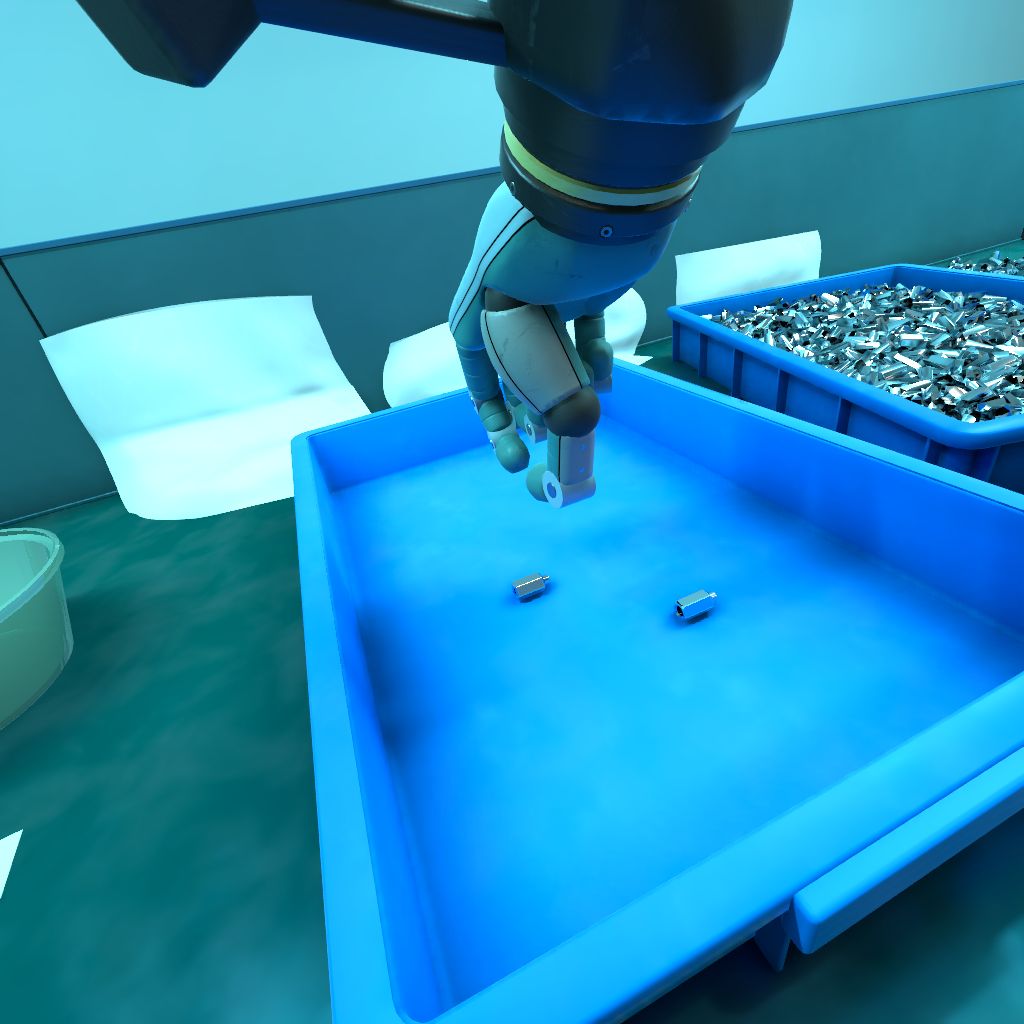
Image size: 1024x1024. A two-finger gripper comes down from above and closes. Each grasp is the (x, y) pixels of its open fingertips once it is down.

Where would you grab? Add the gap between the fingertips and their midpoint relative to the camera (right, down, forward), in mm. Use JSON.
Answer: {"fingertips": [[504, 568], [564, 615]], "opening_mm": 57, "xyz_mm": [12, 45, 296]}

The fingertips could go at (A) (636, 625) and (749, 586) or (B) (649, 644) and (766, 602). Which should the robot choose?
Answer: A

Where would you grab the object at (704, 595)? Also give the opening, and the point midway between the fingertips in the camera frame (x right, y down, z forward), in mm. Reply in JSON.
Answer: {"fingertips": [[678, 591], [717, 629]], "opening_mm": 32, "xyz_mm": [93, 49, 262]}

